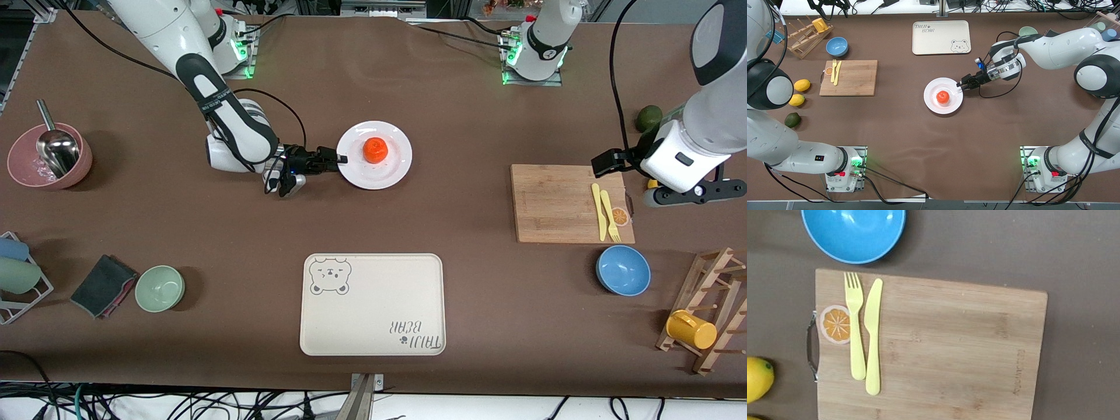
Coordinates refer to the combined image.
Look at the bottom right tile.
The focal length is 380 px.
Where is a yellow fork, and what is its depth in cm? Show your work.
Location: (854, 324)
Edge pixels: (852, 273), (860, 380)
Size in pixels = sqrt((860 - 852)**2 + (380 - 273)**2) = 107 px
Real size ~ 15.7 cm
Distance = focal length * real size / size in pixels = 380 * 15.7 / 107 = 55.8 cm
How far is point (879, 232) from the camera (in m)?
0.513
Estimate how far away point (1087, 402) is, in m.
0.558
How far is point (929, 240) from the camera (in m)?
0.524
